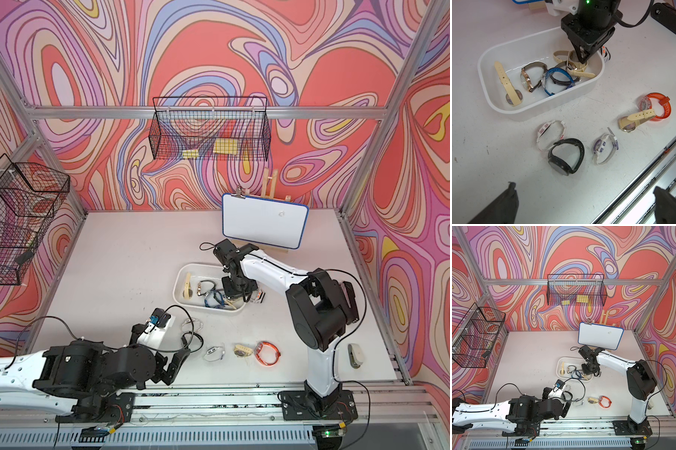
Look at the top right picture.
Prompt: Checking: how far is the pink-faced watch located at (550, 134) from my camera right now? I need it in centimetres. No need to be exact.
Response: 31 centimetres

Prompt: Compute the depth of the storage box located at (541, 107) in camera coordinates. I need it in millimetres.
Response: 293 millimetres

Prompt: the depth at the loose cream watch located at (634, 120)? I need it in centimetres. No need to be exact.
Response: 27 centimetres

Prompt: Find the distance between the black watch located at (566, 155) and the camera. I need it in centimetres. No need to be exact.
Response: 29 centimetres

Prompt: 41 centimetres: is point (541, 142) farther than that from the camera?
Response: no

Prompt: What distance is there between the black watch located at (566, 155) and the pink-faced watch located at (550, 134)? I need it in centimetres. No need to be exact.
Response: 5 centimetres

